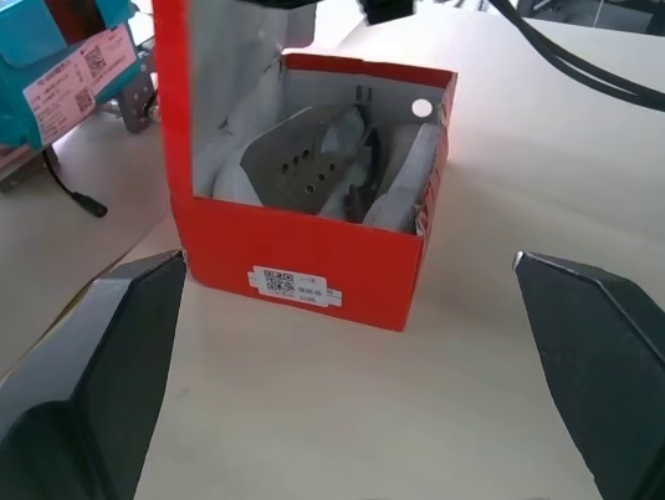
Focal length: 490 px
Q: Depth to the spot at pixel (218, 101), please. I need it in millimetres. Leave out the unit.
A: 271
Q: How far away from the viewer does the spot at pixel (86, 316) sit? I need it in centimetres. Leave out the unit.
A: 6.9
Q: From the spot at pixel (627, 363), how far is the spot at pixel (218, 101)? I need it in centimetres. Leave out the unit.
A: 24.7
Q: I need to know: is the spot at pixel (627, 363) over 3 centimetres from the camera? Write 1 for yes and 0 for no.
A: 1
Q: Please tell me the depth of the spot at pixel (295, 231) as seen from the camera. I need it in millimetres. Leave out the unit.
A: 256
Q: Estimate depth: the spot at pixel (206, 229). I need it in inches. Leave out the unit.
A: 10.8
